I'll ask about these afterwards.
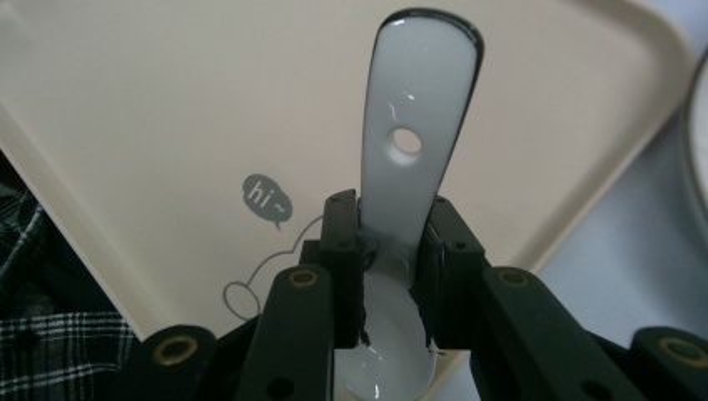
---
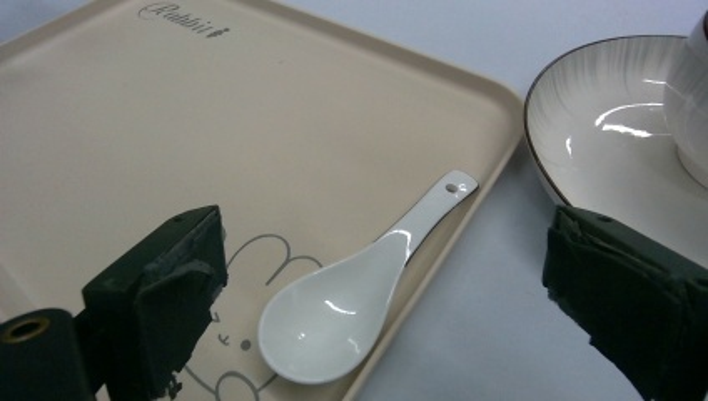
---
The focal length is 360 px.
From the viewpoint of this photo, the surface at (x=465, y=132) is 223 mm away.
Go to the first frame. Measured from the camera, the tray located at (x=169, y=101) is 212 mm away.
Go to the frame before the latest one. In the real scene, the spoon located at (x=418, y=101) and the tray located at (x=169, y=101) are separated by 187 mm, point to point.
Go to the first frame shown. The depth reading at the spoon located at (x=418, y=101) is 74 mm.
